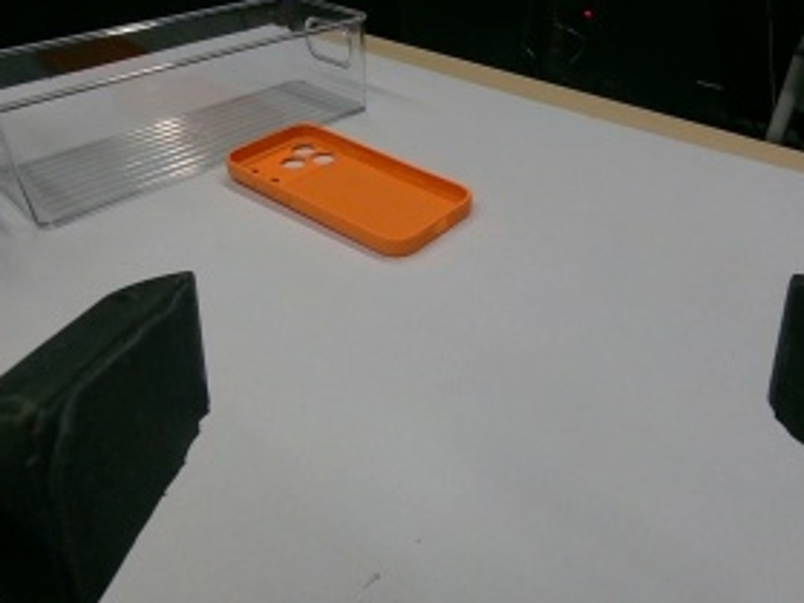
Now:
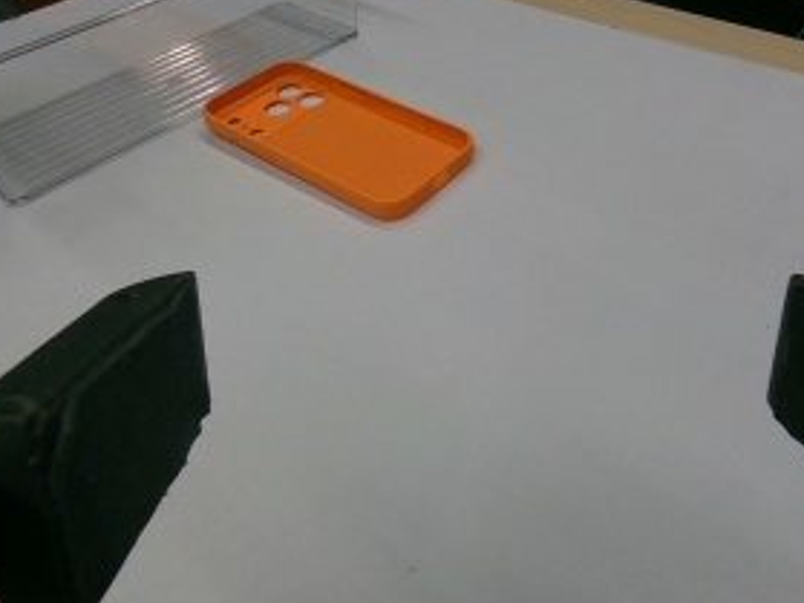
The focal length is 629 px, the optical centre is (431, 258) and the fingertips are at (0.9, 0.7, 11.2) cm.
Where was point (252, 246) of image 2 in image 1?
[268, 272]
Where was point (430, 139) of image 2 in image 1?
[431, 194]
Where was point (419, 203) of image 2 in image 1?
[423, 244]
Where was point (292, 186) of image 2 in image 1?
[305, 226]
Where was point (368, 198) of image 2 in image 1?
[377, 235]
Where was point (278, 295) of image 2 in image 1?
[291, 312]
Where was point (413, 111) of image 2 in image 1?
[416, 169]
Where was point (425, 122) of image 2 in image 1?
[426, 179]
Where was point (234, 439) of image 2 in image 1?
[232, 442]
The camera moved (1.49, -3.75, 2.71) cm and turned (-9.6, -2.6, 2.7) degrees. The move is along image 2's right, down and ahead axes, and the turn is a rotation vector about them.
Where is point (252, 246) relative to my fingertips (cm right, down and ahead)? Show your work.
Match in image 1: (268, 272)
Lens distortion: small
With the camera's turn undone = (268, 272) rotated by (9.6, 2.6, -2.7) degrees = (295, 173)
Disparity in y = 173 - 246 = -73 px
Pixels from centre = 173 - 258 = -85 px
Depth = (focal length · move down - pixels from centre · move ahead) / disparity = (629 · (-3.75) - (-85) · 2.71) / (-73) = (-2358.75 - (-230.35)) / (-73) = -2128.4 / (-73) = 29.2 cm
Right of the camera = (x - centre x) · depth / focal length = (252 - 431) · 29.2 / 629 = -8.3 cm
Down from the camera = (y - centre y) · depth / focal length = (246 - 258) · 29.2 / 629 = -0.6 cm
From the fingertips = (right, down, depth) - fingertips = (-8.3, -0.6, 29.2) - (0.9, 0.7, 11.2) = (-9.2, -1.3, 18.0) cm
Is that point where the fingertips would close? no
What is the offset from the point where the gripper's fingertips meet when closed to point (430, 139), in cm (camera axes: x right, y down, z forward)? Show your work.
Match in image 1: (431, 194)
Lens distortion: small
With the camera's turn undone = (431, 194) rotated by (9.6, 2.6, -2.7) degrees = (454, 84)
Disparity in y = 84 - 139 = -55 px
Pixels from centre = 84 - 258 = -174 px
Depth = (focal length · move down - pixels from centre · move ahead) / disparity = (629 · (-3.75) - (-174) · 2.71) / (-55) = (-2358.75 - (-471.54)) / (-55) = -1887.21 / (-55) = 34.3 cm
Right of the camera = (x - centre x) · depth / focal length = (430 - 431) · 34.3 / 629 = -0.1 cm
Down from the camera = (y - centre y) · depth / focal length = (139 - 258) · 34.3 / 629 = -6.5 cm
From the fingertips = (right, down, depth) - fingertips = (-0.1, -6.5, 34.3) - (0.9, 0.7, 11.2) = (-1.0, -7.2, 23.1) cm
Is that point where the fingertips would close? no
